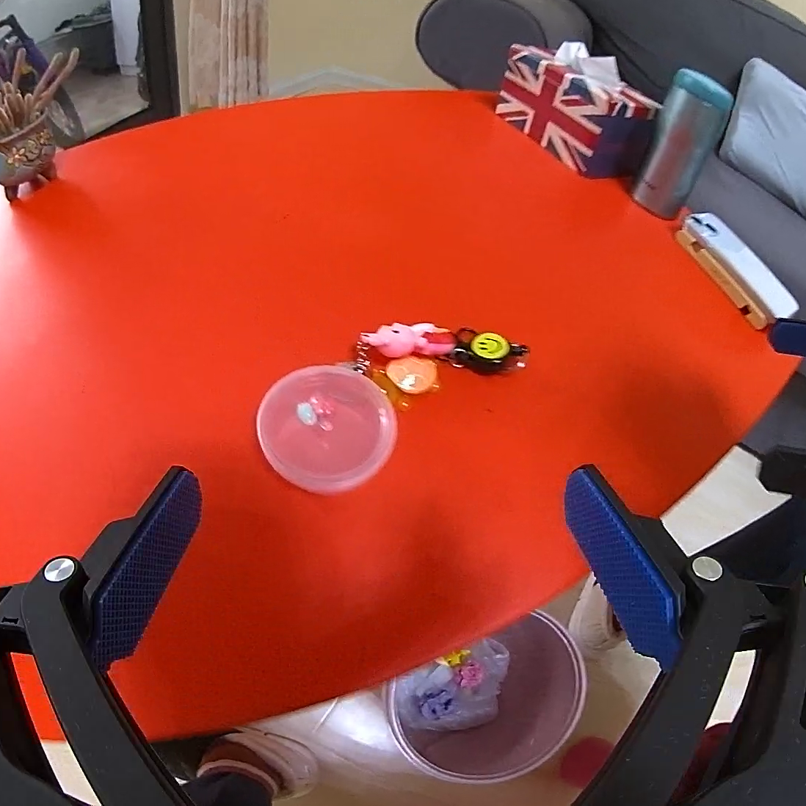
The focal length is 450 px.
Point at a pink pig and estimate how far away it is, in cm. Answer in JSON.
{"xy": [396, 340], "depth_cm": 22.5}
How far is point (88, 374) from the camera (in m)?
0.22
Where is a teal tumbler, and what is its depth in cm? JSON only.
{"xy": [694, 118], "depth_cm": 31.2}
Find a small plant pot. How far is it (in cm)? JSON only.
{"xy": [29, 151], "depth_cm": 28.5}
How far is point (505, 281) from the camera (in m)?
0.30
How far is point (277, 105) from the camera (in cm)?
44.9
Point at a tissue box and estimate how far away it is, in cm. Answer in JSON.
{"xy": [592, 125], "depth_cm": 38.0}
